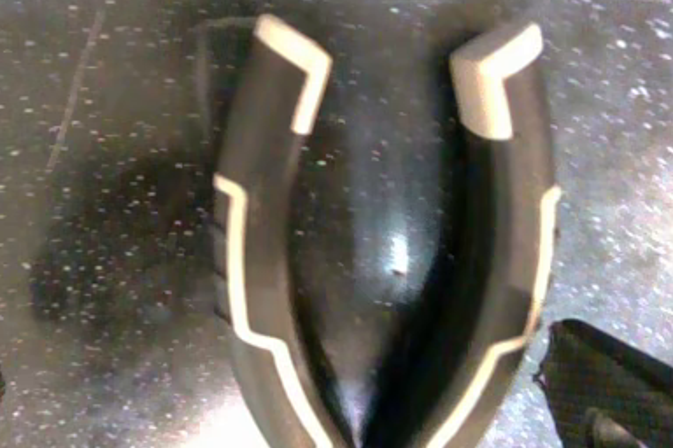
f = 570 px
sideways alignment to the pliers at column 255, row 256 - 0.001 meters left
